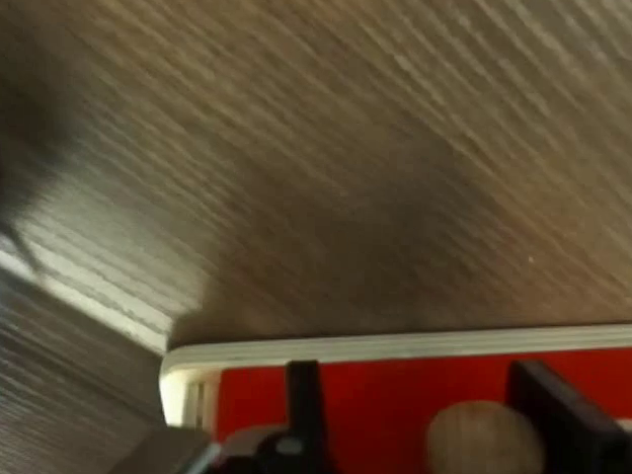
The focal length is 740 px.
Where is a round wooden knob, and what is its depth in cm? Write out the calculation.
Location: (482, 439)
Edges: (429, 465), (543, 465)
Apparent span = 543 − 429 = 114 px
Physical span ≈ 2.2 cm
Depth = focal length × physical span / apparent span = 740 × 2.2 / 114 = 14.3 cm
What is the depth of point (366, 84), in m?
0.159
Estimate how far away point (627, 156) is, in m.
0.169
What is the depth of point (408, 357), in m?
0.195
